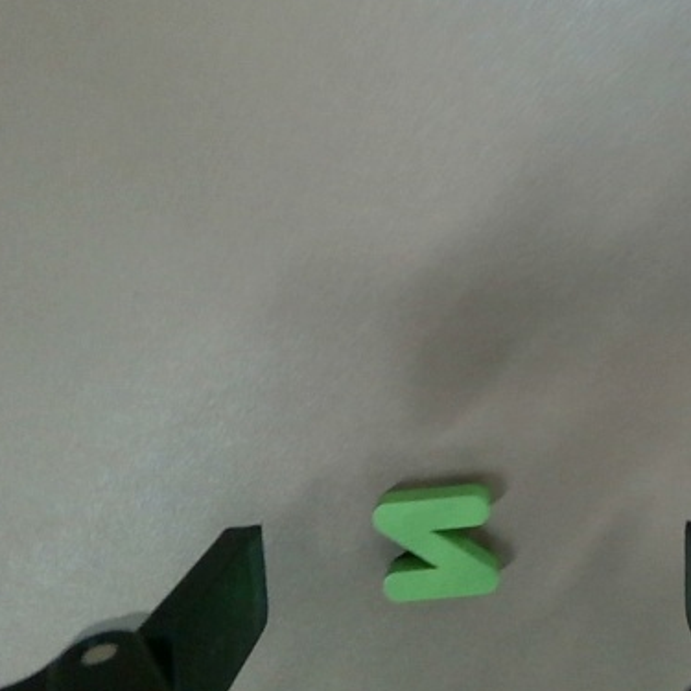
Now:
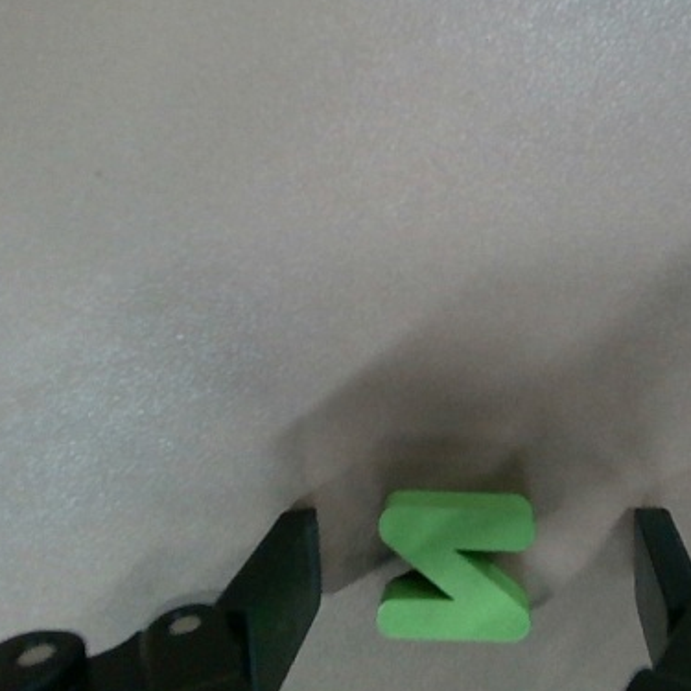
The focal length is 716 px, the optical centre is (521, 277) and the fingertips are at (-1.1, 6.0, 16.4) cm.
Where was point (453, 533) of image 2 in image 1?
[428, 518]
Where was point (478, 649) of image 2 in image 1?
[460, 602]
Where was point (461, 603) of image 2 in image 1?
[443, 570]
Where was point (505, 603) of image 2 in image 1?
[477, 567]
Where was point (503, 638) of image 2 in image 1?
[477, 592]
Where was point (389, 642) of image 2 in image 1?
[394, 604]
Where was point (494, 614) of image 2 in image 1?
[469, 576]
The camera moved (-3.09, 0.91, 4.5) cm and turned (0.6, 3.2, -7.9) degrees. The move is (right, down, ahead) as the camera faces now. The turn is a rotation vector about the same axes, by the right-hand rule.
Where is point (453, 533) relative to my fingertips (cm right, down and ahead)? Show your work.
In image 1: (428, 518)
Lens distortion: small
Corrected for the turn = (428, 518) rotated by (-0.6, -3.2, 7.9) degrees = (353, 511)
Shift in x = 353 - 453 = -100 px
Pixels from centre = 353 - 521 = -168 px
Depth = (focal length * move right - pixels from centre * move ahead) / shift = (716 * (-3.09) - (-168) * 4.5) / (-100) = (-2212.44 - (-756)) / (-100) = -1456.44 / (-100) = 14.6 cm
Right of the camera = (x - centre x) * depth / focal length = (453 - 521) * 14.6 / 716 = -1.4 cm
Down from the camera = (y - centre y) * depth / focal length = (533 - 277) * 14.6 / 716 = 5.2 cm
Offset = (right, down, depth) - fingertips = (-1.4, 5.2, 14.6) - (-1.1, 6.0, 16.4) = (-0.3, -0.8, -1.8) cm
Is that point where the fingertips would close? yes
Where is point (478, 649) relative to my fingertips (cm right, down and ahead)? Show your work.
In image 1: (460, 602)
Lens distortion: small
Corrected for the turn = (460, 602) rotated by (-0.6, -3.2, 7.9) degrees = (374, 599)
Shift in x = 374 - 478 = -104 px
Pixels from centre = 374 - 521 = -147 px
Depth = (focal length * move right - pixels from centre * move ahead) / shift = (716 * (-3.09) - (-147) * 4.5) / (-104) = (-2212.44 - (-661.5)) / (-104) = -1550.94 / (-104) = 14.9 cm
Right of the camera = (x - centre x) * depth / focal length = (478 - 521) * 14.9 / 716 = -0.9 cm
Down from the camera = (y - centre y) * depth / focal length = (649 - 277) * 14.9 / 716 = 7.7 cm
Offset = (right, down, depth) - fingertips = (-0.9, 7.7, 14.9) - (-1.1, 6.0, 16.4) = (0.2, 1.7, -1.5) cm
Is that point where the fingertips would close? maybe
